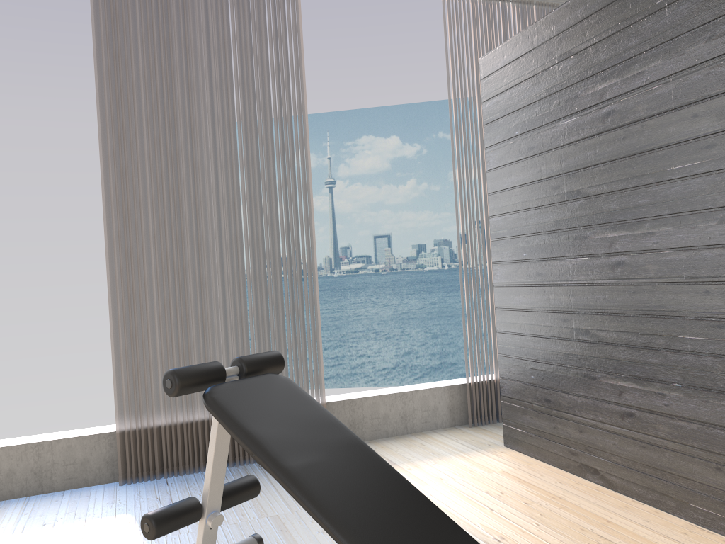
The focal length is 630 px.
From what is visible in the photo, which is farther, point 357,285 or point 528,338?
point 357,285

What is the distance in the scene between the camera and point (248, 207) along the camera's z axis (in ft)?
11.3

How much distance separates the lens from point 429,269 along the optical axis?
3260cm

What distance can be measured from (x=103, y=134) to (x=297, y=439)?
2.19 meters

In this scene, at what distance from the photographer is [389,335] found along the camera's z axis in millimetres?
32959

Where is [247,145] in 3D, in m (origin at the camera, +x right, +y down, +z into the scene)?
(-0.64, -0.70, 3.49)

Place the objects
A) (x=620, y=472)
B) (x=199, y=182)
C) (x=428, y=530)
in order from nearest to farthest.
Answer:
(x=428, y=530)
(x=620, y=472)
(x=199, y=182)

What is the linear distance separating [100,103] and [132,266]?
2.77 feet

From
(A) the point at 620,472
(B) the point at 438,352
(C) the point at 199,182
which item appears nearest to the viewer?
(A) the point at 620,472

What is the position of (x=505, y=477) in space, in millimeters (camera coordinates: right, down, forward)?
(668, 963, 2939)

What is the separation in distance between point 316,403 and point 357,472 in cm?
31

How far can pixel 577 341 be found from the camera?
2850 mm

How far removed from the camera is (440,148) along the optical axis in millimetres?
32479

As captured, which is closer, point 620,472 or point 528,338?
point 620,472

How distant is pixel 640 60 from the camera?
2.41 meters

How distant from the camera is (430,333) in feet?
107

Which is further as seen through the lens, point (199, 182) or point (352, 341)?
point (352, 341)

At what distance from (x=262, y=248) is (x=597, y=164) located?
1781 millimetres

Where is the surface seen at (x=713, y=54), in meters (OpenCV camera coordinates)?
(1.19, -0.74, 2.12)

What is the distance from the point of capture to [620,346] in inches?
102

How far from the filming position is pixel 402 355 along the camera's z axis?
3284 cm

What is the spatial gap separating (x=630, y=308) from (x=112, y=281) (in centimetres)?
246

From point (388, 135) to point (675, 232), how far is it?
103 feet
